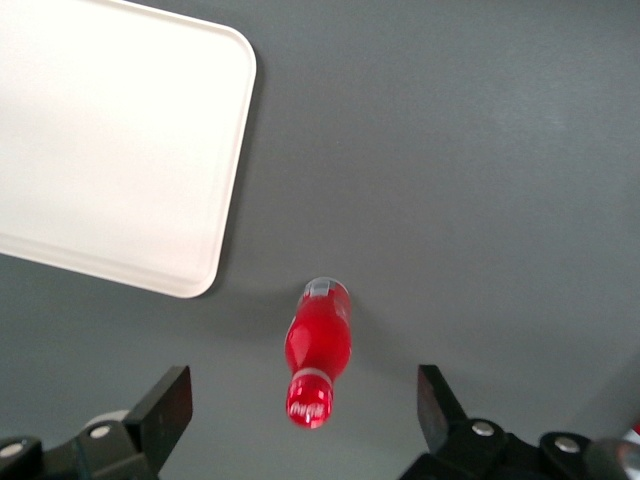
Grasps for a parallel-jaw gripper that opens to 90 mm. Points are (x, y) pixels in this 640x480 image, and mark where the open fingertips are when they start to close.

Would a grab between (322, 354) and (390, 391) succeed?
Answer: No

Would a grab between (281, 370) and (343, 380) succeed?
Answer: Yes

